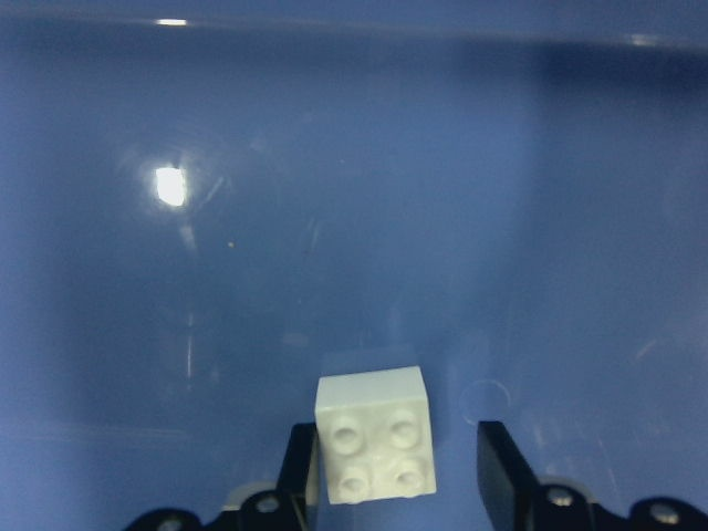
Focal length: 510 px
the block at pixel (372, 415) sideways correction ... 0.8 cm left
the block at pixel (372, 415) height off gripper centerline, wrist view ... 1.7 cm up
